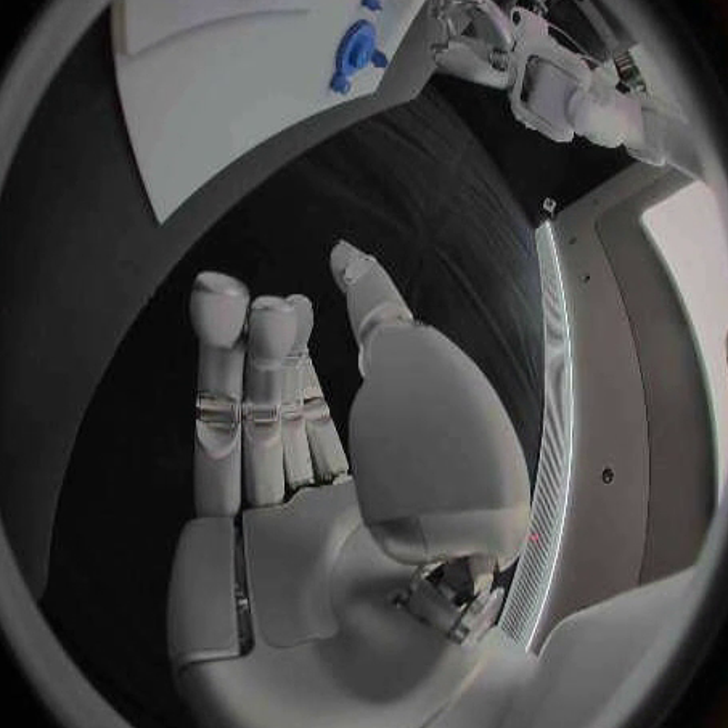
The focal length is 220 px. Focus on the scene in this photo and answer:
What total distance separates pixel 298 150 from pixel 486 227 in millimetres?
1509

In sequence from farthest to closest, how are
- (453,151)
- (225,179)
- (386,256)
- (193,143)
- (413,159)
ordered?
(453,151), (413,159), (386,256), (225,179), (193,143)

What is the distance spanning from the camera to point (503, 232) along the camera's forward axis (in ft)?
4.703

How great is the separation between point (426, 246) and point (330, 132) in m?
0.755

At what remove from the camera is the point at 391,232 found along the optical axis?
84.5 centimetres

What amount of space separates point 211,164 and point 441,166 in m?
1.545

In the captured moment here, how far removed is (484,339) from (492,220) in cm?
92.7

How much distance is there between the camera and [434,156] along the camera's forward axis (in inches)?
46.21

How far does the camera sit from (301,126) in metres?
0.208

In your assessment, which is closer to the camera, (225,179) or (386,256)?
(225,179)

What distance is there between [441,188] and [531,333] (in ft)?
3.451

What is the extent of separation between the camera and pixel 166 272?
0.154 m

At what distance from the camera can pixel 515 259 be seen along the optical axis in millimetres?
1438

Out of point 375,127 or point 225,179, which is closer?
point 225,179

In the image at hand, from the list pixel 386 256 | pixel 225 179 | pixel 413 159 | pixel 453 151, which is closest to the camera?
pixel 225 179

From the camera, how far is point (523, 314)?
52.27 inches

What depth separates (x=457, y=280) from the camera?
0.994m

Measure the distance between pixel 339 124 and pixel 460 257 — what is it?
3.120ft

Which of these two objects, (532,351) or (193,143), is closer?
(193,143)

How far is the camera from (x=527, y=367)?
1239mm

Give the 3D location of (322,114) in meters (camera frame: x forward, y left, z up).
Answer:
(0.224, 0.055, 0.281)

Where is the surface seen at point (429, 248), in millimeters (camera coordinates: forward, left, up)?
(940, -313, 432)

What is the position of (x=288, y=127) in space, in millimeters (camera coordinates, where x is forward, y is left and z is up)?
(191, 88, 228)
